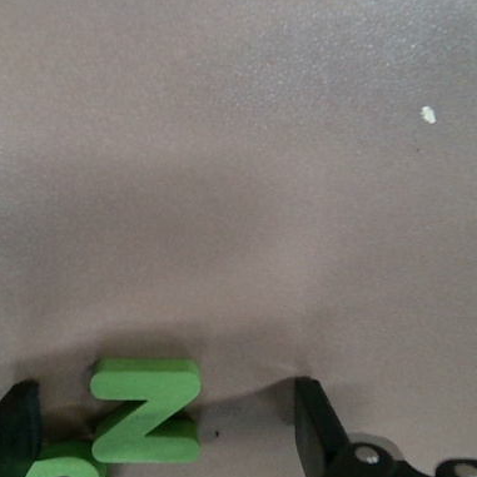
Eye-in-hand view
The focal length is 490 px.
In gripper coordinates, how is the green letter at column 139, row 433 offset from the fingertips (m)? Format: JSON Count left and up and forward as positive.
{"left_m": 0.007, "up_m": -0.001, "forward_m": -0.023}
